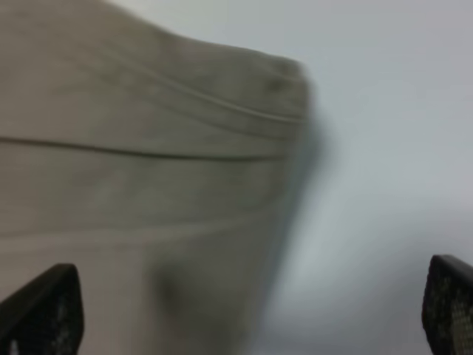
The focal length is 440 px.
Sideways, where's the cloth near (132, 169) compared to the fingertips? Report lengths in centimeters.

Approximately 5.9 cm to the left.

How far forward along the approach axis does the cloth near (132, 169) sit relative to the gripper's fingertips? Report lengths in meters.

Something like 0.122 m.

